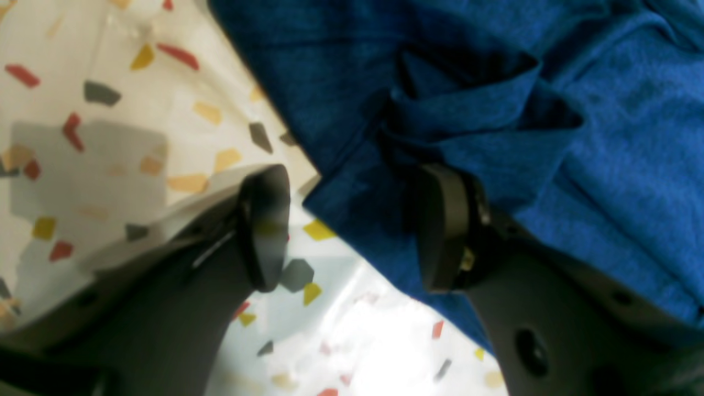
A string stretched from the point at column 367, row 179 to the table at column 82, row 138 would measure 101 millimetres.
The depth of the table at column 82, row 138 is 100 millimetres.
The camera sees the point at column 530, row 313 at a depth of 69 millimetres.
Of the point at column 168, row 190 and the point at column 600, row 131, the more distant from the viewpoint is the point at column 600, row 131.
In this image, the depth of the point at column 367, row 179 is roughly 125 millimetres.
Out of the point at column 438, row 304 and the point at column 410, row 44, closest to the camera is the point at column 410, row 44.
Measured from the camera, the point at column 685, row 59 is 166 millimetres away.
